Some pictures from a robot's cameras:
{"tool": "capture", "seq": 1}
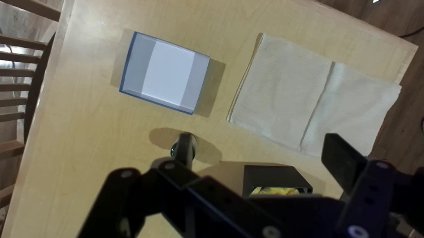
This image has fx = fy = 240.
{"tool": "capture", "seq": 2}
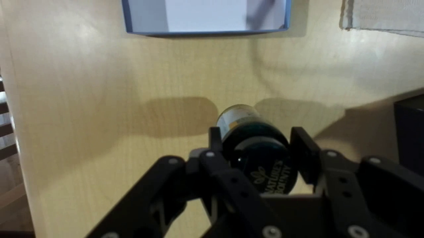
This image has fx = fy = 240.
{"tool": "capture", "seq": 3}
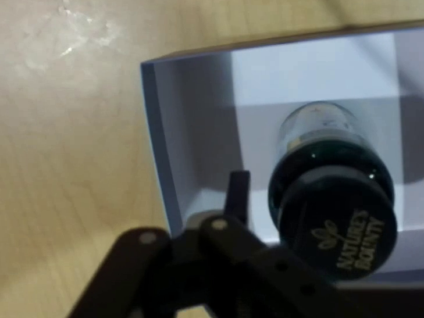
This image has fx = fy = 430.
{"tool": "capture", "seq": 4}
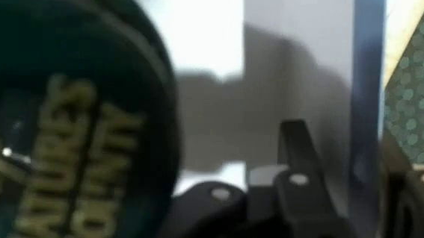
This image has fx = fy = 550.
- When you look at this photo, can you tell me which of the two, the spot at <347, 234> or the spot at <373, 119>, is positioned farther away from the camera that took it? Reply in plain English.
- The spot at <373, 119> is farther.
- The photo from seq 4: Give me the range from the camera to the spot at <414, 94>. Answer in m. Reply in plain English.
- Depth: 0.664 m.
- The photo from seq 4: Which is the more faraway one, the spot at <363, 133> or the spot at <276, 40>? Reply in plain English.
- The spot at <276, 40> is farther.
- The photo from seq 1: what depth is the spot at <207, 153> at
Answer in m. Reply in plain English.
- It's about 0.573 m away.
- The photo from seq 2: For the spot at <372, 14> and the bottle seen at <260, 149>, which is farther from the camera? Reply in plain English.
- It would be the spot at <372, 14>.
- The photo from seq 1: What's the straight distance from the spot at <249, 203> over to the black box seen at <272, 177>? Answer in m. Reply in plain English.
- Somewhere around 0.463 m.
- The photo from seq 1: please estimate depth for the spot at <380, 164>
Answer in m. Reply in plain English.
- Somewhere near 0.118 m.
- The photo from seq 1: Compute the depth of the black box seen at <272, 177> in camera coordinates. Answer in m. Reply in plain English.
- The black box seen at <272, 177> sits about 0.521 m away.
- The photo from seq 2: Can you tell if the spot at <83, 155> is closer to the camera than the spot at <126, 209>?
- No
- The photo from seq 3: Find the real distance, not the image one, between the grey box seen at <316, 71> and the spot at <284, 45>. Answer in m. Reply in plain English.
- They're about 0.022 m apart.
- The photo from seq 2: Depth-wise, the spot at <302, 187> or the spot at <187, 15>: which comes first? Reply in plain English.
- The spot at <187, 15> is closer.
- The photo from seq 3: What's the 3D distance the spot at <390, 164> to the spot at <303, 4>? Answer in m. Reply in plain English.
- Straight line: 0.101 m.
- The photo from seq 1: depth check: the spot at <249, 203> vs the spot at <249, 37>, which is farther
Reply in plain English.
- I think the spot at <249, 37>.
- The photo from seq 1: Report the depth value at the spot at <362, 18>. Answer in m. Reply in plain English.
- I'd say 1.284 m.
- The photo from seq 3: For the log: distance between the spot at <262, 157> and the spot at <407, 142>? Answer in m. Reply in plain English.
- I'd say 0.083 m.
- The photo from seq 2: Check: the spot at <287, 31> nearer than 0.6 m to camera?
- Yes
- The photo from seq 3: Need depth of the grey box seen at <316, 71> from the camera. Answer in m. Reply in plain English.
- Around 0.224 m.
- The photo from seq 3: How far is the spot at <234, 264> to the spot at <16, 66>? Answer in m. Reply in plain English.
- I'd say 0.210 m.
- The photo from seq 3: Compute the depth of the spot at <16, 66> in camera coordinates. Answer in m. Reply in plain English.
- Somewhere near 0.257 m.
